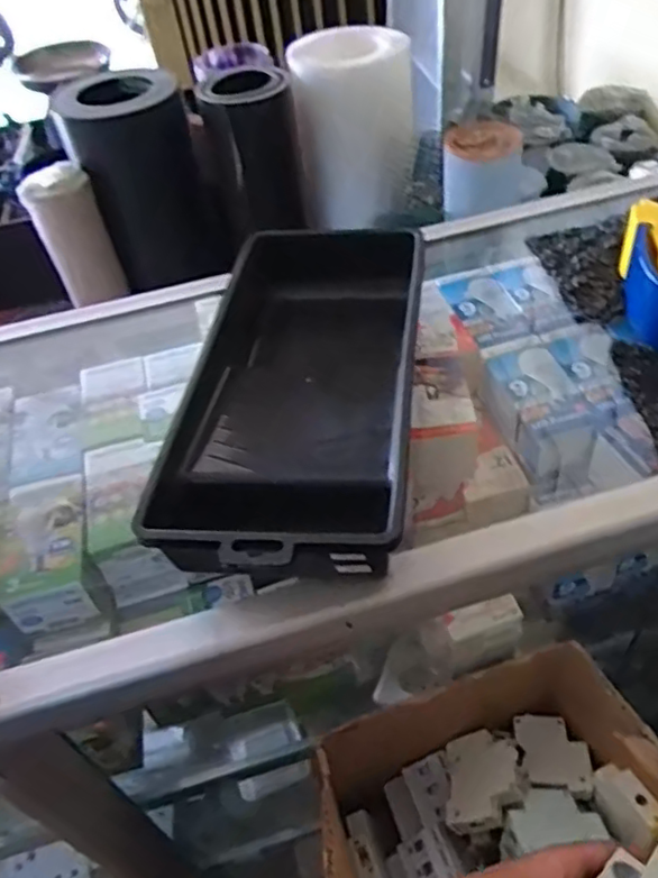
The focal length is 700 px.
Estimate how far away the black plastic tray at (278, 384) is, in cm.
51.5
